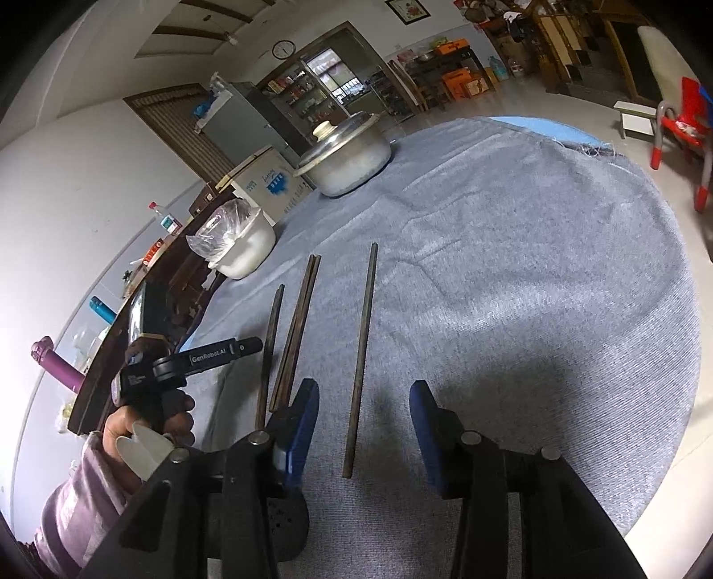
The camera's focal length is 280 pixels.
<question>Measure how far the single chopstick at (x=362, y=356) and pixel (x=313, y=214) are from each other.</question>
<answer>43.3 cm</answer>
<question>Pixel (x=230, y=246) is how far from the camera?</question>
<answer>49.2 cm</answer>
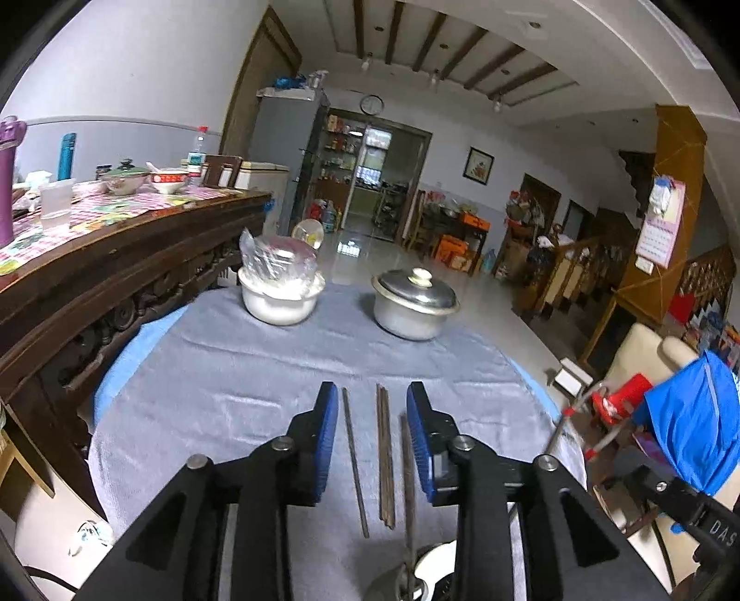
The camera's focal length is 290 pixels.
<question>Measure how far the grey cloth at (x=240, y=374) and the lidded steel pot at (x=414, y=300) are from each other.</question>
<answer>37.1 cm</answer>
<question>The grey cloth at (x=240, y=374) is how far from the camera?</question>
<answer>40.0 cm</answer>
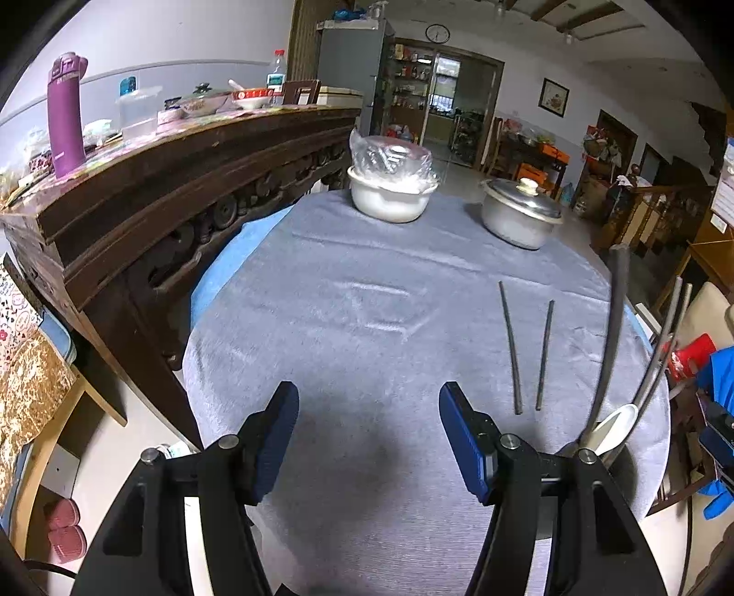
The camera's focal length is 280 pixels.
<question>Measure how far pixel (x=543, y=104) and the metal pot at (x=519, y=220) are from each other.</question>
<answer>457.6 cm</answer>
<question>The white bowl at (x=390, y=201) is how far from the camera?</question>
<answer>48.3 cm</answer>
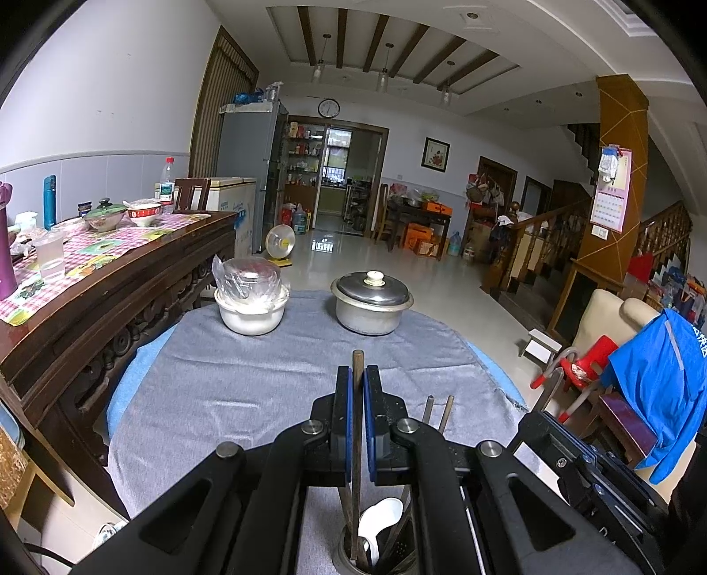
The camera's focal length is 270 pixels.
<question>Measure how far pixel (x=262, y=419) and pixel (x=518, y=303) are from each other.</question>
<answer>303.8 cm</answer>
<question>Pixel (x=513, y=319) is how far from the camera?</question>
<answer>252.8 cm</answer>
